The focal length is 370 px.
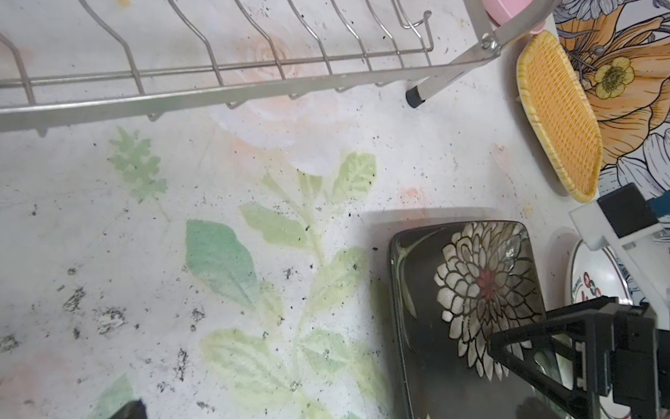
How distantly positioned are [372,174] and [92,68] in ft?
0.59

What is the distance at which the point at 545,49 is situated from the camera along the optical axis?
51.5 centimetres

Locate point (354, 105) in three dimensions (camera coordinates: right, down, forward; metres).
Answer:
(0.014, -0.074, 0.285)

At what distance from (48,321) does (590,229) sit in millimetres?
324

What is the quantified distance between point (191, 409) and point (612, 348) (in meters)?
0.24

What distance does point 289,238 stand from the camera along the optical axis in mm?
226

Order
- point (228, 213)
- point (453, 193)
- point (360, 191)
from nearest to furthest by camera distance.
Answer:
1. point (228, 213)
2. point (360, 191)
3. point (453, 193)

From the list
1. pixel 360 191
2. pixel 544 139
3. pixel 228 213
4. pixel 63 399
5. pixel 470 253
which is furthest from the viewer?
pixel 544 139

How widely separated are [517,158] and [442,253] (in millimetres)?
220

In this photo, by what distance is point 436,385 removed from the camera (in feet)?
0.82

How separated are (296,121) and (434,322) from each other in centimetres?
16.0

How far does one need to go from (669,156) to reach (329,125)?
614 mm

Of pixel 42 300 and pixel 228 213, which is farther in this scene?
pixel 228 213

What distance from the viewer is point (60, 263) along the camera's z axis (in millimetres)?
157

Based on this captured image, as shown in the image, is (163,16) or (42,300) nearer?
(42,300)

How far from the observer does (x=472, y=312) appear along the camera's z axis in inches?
11.45

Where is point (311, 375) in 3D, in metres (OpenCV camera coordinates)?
(-0.014, 0.089, 0.216)

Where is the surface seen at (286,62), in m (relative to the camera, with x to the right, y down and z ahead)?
(-0.033, -0.093, 0.253)

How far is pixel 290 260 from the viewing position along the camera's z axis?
0.733 ft

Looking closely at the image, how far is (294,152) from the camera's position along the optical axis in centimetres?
24.2

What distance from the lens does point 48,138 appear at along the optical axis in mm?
163

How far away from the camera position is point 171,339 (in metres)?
0.17
